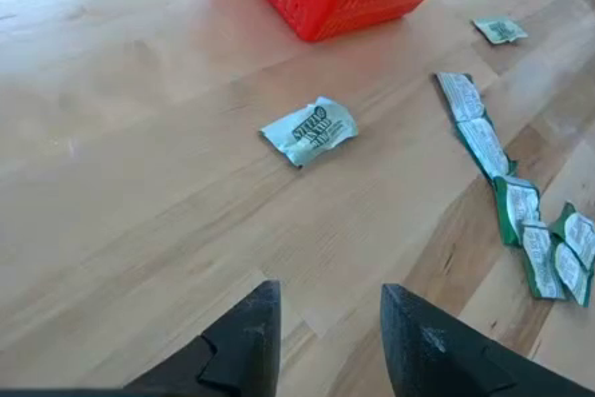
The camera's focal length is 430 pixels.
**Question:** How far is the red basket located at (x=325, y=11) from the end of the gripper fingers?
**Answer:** Around 21.0cm

